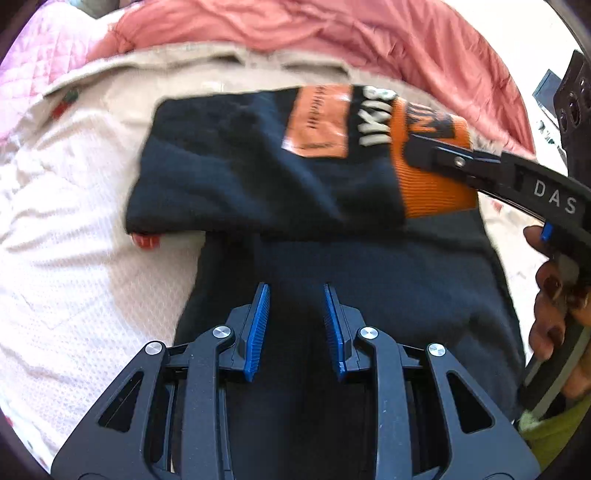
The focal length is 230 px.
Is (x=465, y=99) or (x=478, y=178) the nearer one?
(x=478, y=178)

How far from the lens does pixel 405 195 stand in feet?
0.373

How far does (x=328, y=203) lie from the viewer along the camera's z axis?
12.1 centimetres

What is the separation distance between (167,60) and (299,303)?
0.404 metres

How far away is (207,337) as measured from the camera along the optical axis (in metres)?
0.073

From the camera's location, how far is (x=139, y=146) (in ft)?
0.605

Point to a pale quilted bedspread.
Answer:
[74,258]

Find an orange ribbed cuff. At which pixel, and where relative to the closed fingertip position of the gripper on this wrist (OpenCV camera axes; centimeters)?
[436, 184], offset (8.0, -6.4, -2.2)

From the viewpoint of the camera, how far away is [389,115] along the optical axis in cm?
12.4

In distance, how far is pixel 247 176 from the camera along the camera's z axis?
0.132m

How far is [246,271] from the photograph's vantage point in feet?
0.465

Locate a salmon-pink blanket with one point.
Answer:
(332, 26)

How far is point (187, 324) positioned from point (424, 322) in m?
0.168

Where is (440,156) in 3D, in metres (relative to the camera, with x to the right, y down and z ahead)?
(0.077, -0.042, 0.097)

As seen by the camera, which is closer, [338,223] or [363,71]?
[338,223]

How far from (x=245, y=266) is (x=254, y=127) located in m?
0.093

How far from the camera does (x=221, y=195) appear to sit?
12.6 cm

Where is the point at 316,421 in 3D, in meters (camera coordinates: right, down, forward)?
(0.012, 0.110, 0.102)

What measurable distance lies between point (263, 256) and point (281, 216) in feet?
0.131

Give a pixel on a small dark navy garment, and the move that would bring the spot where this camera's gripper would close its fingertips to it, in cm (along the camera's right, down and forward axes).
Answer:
[258, 177], offset (-2.2, -7.0, 0.0)

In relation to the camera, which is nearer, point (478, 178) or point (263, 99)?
point (478, 178)
